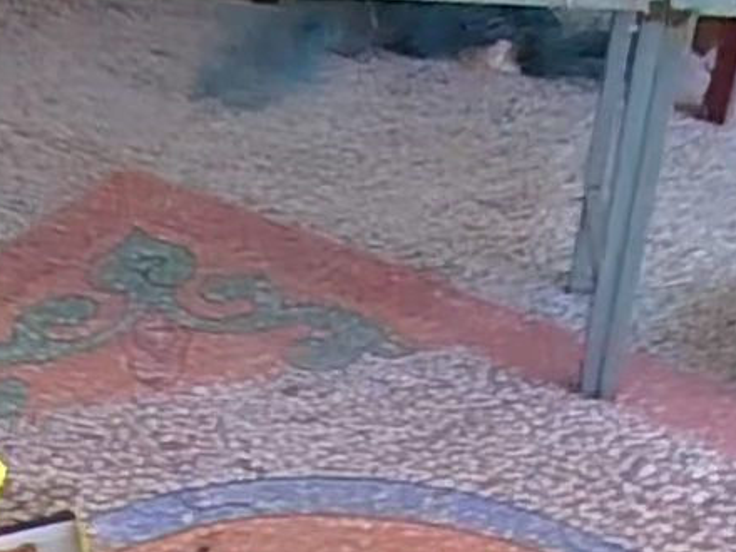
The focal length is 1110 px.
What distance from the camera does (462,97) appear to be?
2.320 metres

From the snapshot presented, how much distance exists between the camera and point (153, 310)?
1776 mm

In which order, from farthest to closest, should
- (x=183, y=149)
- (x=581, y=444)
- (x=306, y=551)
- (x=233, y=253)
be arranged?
(x=183, y=149) → (x=233, y=253) → (x=581, y=444) → (x=306, y=551)

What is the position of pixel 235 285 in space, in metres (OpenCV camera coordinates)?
(-0.223, 0.015, 1.847)

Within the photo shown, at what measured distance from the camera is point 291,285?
1895mm

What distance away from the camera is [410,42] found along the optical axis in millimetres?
2314

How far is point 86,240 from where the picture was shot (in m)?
1.894

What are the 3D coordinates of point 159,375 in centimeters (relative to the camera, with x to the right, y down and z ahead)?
(-31.9, 15.2, 168.9)

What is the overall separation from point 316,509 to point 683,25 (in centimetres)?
81.9

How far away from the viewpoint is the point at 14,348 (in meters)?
1.704

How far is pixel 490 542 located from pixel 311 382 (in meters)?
0.366

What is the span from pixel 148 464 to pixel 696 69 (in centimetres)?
142.9

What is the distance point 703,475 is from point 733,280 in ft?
1.755

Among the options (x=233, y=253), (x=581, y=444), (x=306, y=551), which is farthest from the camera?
(x=233, y=253)

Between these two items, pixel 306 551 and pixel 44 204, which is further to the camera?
pixel 44 204

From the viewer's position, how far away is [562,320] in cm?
188.7

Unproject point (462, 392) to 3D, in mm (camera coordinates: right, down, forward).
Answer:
(143, 176, 1708)

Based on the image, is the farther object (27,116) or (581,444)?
(27,116)

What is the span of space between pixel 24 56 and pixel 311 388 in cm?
97.1

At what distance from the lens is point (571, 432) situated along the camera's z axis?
1.668m

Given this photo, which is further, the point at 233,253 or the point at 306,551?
the point at 233,253

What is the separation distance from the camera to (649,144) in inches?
69.35

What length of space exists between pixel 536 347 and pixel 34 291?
2.676ft
